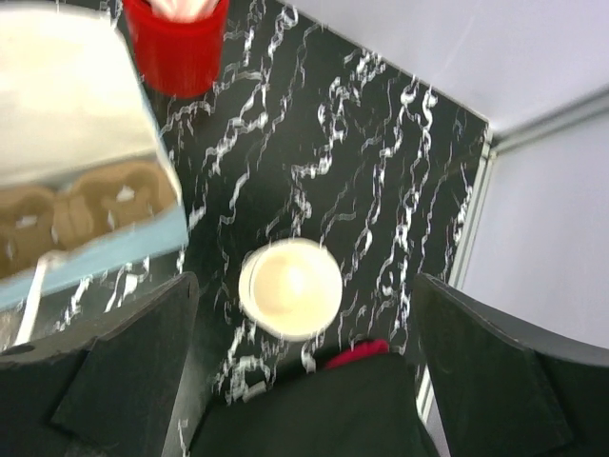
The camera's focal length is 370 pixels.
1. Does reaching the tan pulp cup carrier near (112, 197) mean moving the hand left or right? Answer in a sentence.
Relative to the end effector, the tan pulp cup carrier near (112, 197) falls on the left.
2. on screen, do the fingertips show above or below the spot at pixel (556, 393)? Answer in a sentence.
The fingertips appear above the spot at pixel (556, 393) in the camera image.
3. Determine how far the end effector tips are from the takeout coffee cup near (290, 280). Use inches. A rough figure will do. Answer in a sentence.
The distance separating the takeout coffee cup near (290, 280) from the fingertips is 11 in.
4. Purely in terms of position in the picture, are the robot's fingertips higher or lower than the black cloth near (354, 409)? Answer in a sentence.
In the picture, the robot's fingertips appear higher than the black cloth near (354, 409).
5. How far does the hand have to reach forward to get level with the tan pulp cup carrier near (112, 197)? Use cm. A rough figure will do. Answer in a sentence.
Along the gripper's pointing direction, the tan pulp cup carrier near (112, 197) lies ahead of the fingertips by 24 cm.
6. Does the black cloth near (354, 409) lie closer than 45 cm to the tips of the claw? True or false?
True
